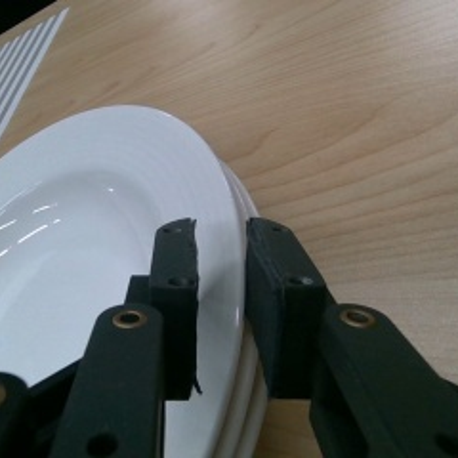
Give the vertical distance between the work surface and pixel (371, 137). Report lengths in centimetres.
approximately 0.0 cm
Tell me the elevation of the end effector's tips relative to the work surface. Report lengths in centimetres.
approximately 5.7 cm
